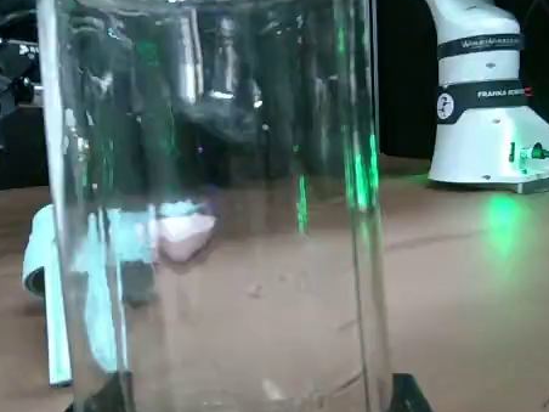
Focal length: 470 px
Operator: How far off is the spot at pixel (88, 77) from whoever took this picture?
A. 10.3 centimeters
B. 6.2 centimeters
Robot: A. 10.3 centimeters
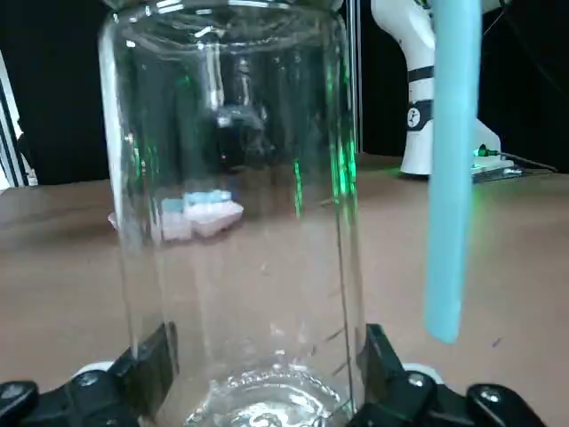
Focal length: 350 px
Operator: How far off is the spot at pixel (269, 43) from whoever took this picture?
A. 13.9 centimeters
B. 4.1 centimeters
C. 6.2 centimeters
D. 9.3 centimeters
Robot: D. 9.3 centimeters
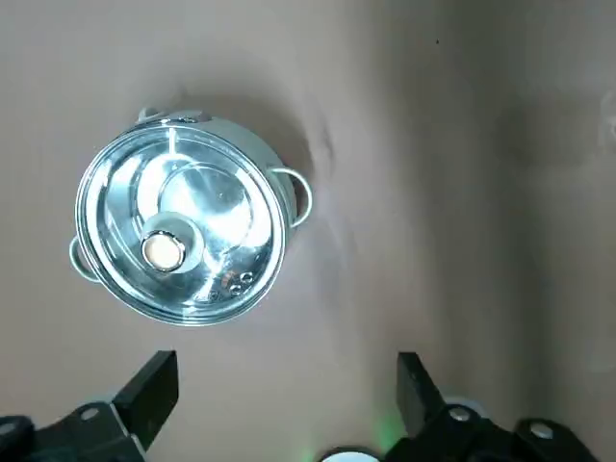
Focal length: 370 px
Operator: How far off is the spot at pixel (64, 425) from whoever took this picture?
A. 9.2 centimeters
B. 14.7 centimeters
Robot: A. 9.2 centimeters
